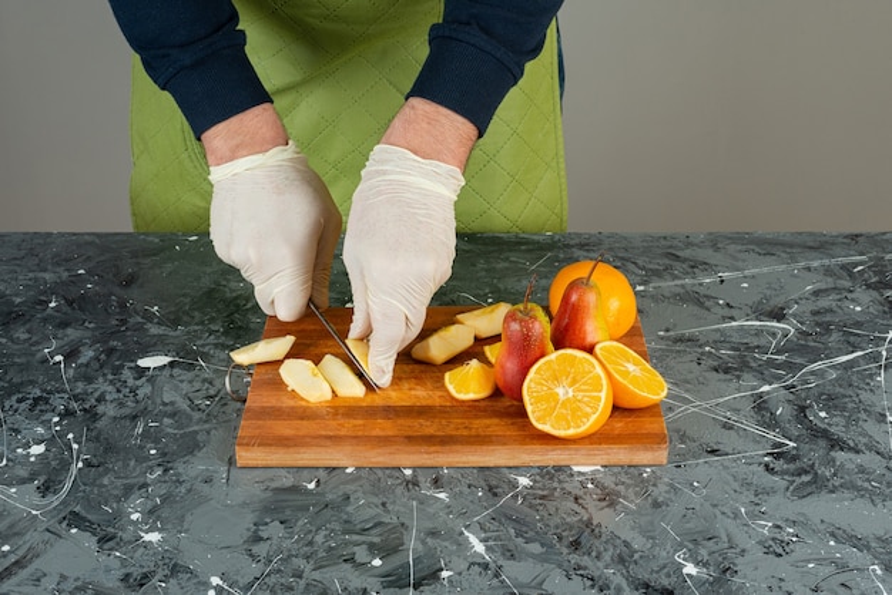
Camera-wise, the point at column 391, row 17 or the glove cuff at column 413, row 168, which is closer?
the glove cuff at column 413, row 168
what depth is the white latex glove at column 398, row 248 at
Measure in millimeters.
about 1402 millimeters
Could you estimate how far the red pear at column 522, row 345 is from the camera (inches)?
about 54.2 inches
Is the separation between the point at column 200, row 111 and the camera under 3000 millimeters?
yes
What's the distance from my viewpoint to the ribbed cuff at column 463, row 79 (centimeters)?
about 145.5 centimeters
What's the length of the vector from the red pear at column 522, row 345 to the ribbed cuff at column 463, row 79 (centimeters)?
about 24.5 centimeters
